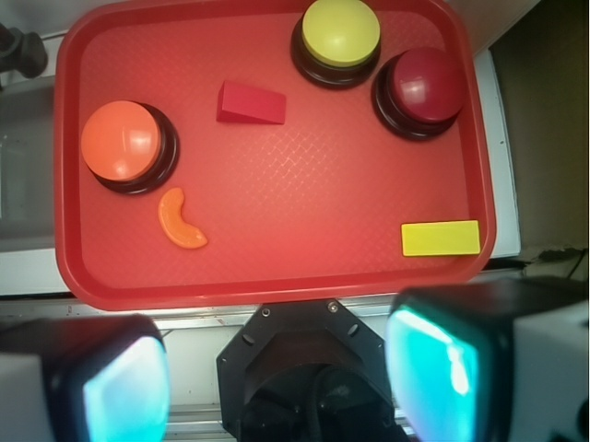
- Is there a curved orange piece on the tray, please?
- Yes, a curved orange piece is lying on the tray.
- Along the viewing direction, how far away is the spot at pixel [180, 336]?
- 28.1 cm
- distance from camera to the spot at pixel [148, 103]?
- 28.7 cm
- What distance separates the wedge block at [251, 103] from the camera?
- 27.2 cm
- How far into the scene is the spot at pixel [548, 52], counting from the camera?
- 23.8 cm
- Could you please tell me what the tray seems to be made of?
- Red textured plastic
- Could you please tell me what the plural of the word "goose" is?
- The plural of "goose" is "geese".
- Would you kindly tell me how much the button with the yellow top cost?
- I can't tell its price.
